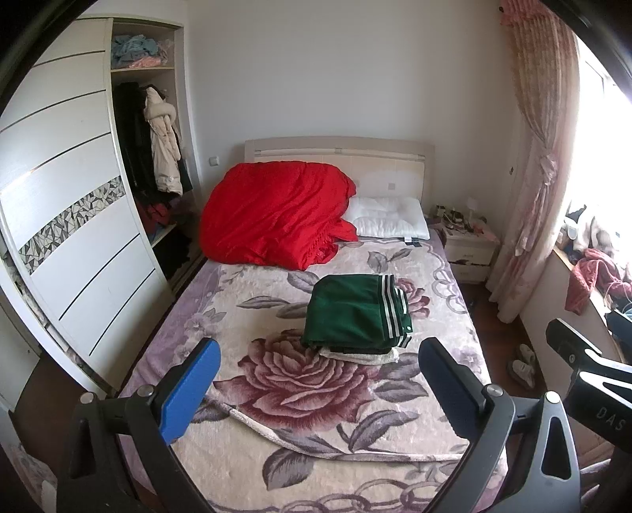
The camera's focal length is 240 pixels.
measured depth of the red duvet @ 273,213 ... 1.26 meters
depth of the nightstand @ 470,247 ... 1.50 meters
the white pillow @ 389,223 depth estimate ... 1.45 meters
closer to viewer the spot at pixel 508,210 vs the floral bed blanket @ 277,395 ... the floral bed blanket @ 277,395
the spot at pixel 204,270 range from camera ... 1.23 meters
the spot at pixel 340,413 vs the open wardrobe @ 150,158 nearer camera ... the spot at pixel 340,413
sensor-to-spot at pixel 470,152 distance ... 1.40 meters
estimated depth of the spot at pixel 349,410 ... 0.65 meters
